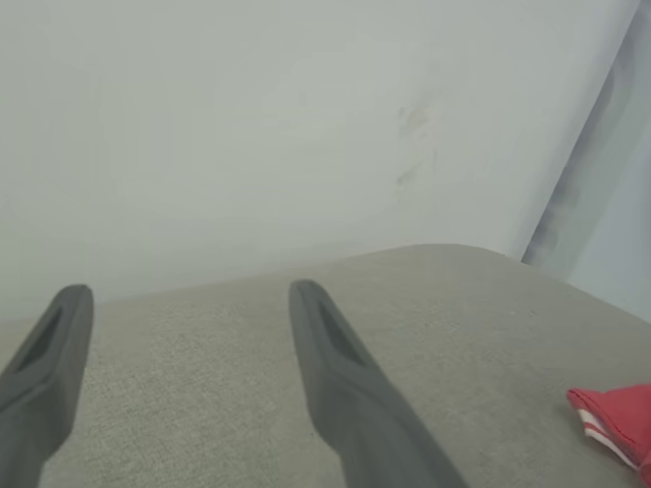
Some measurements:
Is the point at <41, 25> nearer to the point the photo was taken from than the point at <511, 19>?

yes

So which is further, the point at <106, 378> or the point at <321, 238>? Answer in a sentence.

Checking the point at <106, 378> against the point at <321, 238>, the farther from the camera turns out to be the point at <321, 238>.

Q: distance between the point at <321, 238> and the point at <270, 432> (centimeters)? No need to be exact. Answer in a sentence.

Measured point to point, the point at <321, 238> and the point at <270, 432> are 48 cm apart.

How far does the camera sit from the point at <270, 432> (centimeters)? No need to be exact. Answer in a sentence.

Relative to the camera, the point at <270, 432> sits at a depth of 26 cm.

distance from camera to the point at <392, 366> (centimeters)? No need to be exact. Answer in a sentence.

The point at <392, 366> has a depth from the camera of 34 cm.

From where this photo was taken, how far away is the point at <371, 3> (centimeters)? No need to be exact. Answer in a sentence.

The camera depth at the point at <371, 3> is 61 cm.

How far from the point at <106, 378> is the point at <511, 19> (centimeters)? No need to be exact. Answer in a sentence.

Going straight from the point at <511, 19> to the point at <106, 378> covers 76 cm.

